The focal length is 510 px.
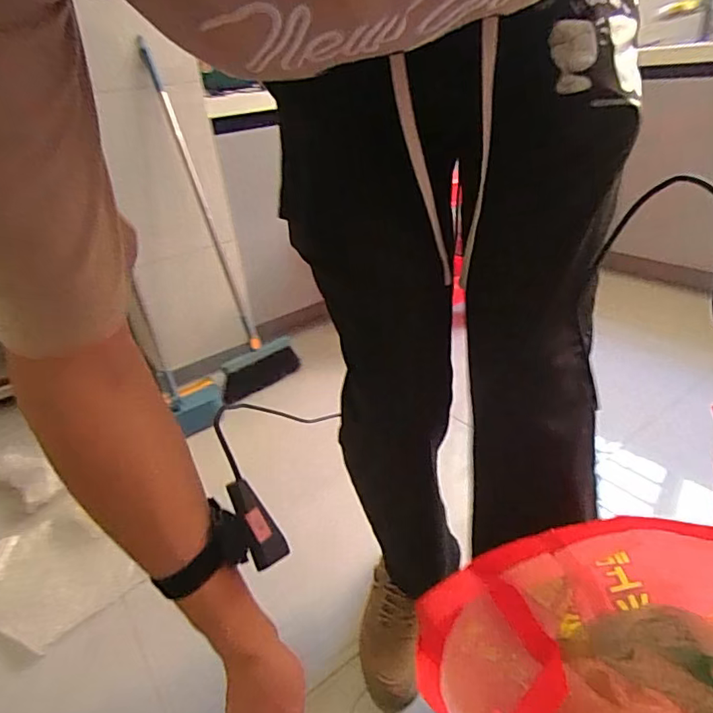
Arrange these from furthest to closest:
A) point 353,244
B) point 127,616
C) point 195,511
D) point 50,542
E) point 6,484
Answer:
point 6,484 → point 50,542 → point 127,616 → point 353,244 → point 195,511

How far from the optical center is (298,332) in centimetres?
160.2

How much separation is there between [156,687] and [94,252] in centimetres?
77.1

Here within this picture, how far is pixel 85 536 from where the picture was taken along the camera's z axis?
3.430 feet

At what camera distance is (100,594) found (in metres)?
0.93

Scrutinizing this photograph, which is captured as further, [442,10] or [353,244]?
[353,244]

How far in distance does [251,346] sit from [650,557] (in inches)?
47.93

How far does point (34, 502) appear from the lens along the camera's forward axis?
1.15 m

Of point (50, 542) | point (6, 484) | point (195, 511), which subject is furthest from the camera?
point (6, 484)

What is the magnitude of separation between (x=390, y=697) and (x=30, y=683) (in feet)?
1.84

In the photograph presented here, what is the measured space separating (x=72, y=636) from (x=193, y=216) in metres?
0.97

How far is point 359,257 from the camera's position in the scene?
21.19 inches

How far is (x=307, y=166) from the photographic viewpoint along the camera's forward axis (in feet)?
1.70

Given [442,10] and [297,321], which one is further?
[297,321]

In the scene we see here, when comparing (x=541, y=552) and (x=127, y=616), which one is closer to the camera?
(x=541, y=552)

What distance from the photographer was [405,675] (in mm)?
713

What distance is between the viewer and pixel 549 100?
0.44m

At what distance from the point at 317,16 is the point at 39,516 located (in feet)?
4.00

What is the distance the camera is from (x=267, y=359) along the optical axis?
4.997 feet

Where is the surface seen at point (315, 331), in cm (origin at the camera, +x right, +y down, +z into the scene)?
(-13.0, -7.9, 163.1)

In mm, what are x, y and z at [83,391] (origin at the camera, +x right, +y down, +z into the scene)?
(-171, 22, 319)

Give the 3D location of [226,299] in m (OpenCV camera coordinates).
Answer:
(-0.368, -0.161, 1.439)
